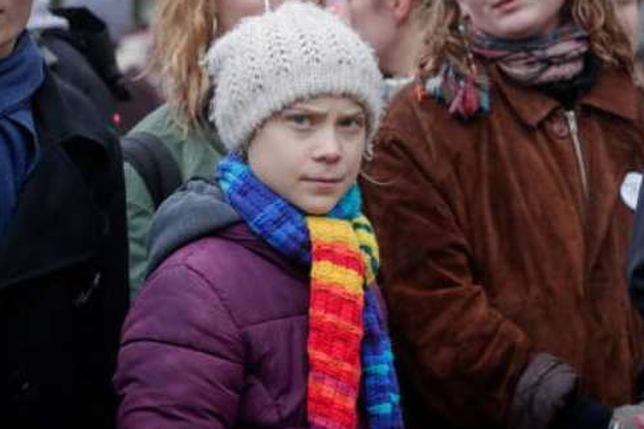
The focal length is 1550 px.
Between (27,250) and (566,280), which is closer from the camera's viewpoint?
(27,250)

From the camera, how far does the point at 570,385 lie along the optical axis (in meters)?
3.40

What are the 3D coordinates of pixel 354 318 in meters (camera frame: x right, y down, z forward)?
(0.06, 0.20, 3.04)

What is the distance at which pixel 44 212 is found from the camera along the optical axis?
285 cm

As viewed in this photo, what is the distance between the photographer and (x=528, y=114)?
12.1 feet

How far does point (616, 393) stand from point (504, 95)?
29.8 inches

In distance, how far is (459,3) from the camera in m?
3.94

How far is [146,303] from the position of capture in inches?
118

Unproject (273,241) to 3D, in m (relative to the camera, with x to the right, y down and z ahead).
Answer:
(-0.10, 0.05, 3.06)

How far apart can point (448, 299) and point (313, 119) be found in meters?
0.58

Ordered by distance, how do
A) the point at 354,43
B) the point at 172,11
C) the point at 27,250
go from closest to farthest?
the point at 27,250
the point at 354,43
the point at 172,11

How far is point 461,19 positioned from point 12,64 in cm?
135

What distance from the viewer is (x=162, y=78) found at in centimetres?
393

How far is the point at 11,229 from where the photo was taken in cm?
280

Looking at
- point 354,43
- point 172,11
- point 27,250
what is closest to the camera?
point 27,250

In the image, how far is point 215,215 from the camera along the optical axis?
10.2ft

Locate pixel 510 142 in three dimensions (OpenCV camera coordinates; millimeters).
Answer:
(446, -171, 3659)

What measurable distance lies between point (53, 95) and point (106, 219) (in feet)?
0.86

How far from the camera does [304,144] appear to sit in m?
3.13

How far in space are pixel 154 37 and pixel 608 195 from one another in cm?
125

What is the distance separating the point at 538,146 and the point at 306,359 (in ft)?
3.18

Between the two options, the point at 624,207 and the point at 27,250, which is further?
the point at 624,207

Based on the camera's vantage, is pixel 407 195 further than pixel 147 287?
Yes
